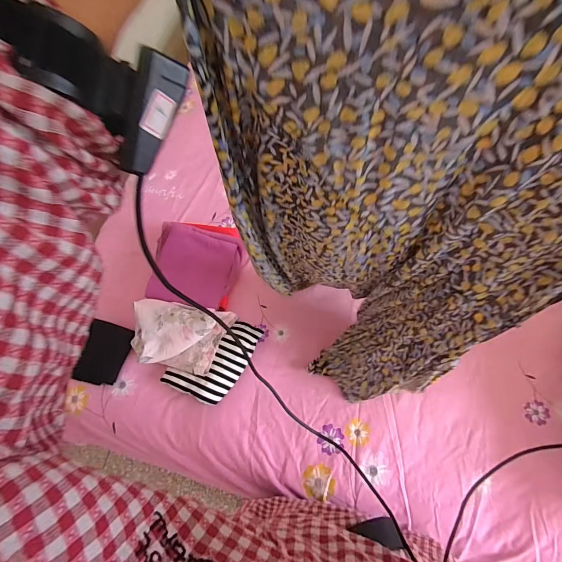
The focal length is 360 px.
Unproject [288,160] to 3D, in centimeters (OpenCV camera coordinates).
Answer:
(0.9, -13.7, 40.9)

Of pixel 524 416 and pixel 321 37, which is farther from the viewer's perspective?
pixel 524 416

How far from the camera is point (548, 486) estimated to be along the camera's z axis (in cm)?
66.5

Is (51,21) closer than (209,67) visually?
Yes

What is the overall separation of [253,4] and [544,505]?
34.94 inches

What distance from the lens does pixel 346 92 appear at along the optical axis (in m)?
0.303

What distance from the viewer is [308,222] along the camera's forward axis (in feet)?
1.614

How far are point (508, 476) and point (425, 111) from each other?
2.332ft

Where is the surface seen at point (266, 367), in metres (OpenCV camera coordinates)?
(-0.034, 0.199, 0.821)

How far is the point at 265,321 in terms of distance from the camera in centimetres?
88.6

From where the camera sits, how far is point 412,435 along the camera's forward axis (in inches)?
29.05

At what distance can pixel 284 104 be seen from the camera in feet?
1.083

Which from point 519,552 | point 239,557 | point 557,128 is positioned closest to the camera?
point 239,557

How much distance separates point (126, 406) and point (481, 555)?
78.5 centimetres

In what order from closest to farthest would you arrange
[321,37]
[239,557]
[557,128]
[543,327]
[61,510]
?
[61,510], [239,557], [321,37], [557,128], [543,327]

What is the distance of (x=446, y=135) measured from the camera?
32.5cm

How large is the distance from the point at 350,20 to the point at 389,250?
309 millimetres

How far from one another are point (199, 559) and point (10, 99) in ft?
0.796

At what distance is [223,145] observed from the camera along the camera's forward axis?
386 millimetres

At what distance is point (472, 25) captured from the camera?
243mm

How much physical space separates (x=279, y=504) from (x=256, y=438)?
15.9 centimetres

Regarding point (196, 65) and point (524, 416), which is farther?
point (524, 416)

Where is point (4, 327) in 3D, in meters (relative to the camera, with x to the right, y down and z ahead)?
(-0.123, 0.021, 0.159)
